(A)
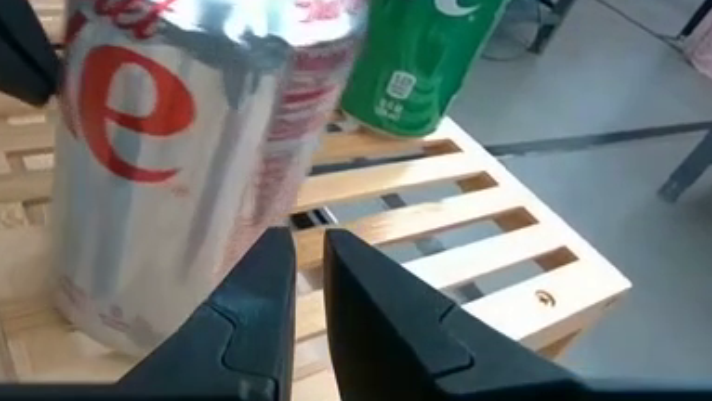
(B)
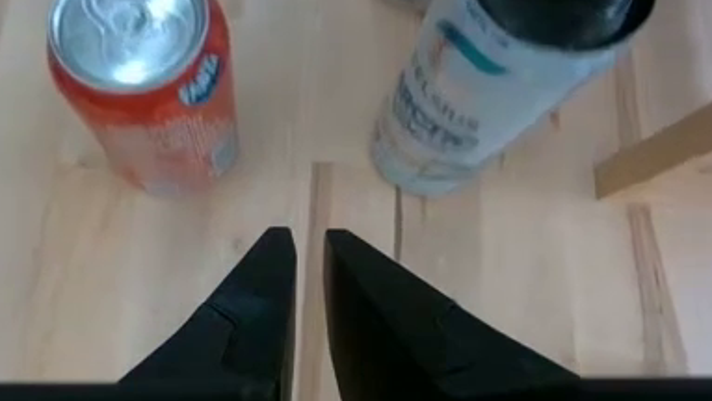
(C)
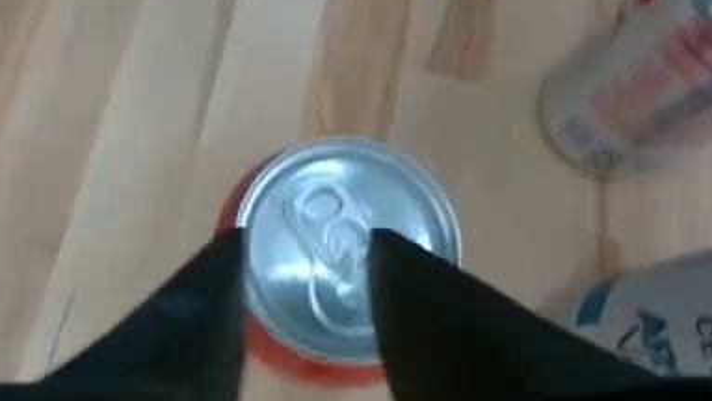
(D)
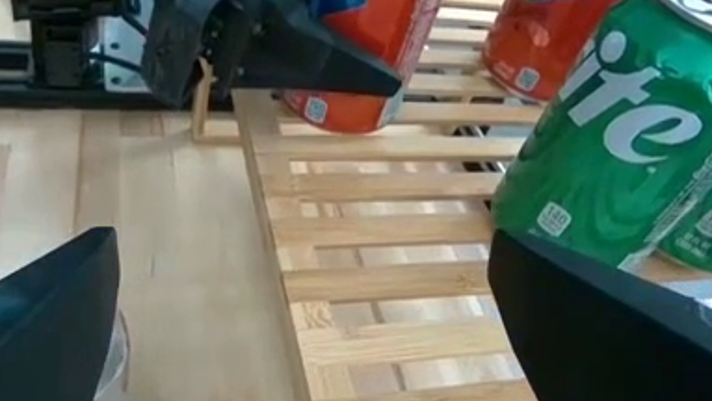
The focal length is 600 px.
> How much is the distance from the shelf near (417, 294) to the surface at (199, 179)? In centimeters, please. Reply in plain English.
A straight line from the shelf near (417, 294) to the surface at (199, 179) would be 28.4 cm long.
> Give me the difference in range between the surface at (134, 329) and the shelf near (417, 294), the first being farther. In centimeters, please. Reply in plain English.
How much farther the surface at (134, 329) is than the shelf near (417, 294) from the camera: 13.0 cm.
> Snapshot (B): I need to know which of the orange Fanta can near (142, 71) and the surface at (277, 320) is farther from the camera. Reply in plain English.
Checking the orange Fanta can near (142, 71) against the surface at (277, 320), the farther from the camera turns out to be the orange Fanta can near (142, 71).
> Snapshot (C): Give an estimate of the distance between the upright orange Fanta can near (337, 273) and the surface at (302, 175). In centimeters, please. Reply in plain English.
In the real scene, the upright orange Fanta can near (337, 273) and the surface at (302, 175) are separated by 2.5 cm, point to point.
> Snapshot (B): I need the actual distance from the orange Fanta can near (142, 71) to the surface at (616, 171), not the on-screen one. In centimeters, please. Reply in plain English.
A string stretched from the orange Fanta can near (142, 71) to the surface at (616, 171) would measure 23.6 cm.
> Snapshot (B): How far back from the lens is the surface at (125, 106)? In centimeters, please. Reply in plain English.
The distance between the lens and the surface at (125, 106) is 19.0 cm.
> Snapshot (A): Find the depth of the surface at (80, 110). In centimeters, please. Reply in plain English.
The depth at the surface at (80, 110) is 12.2 cm.
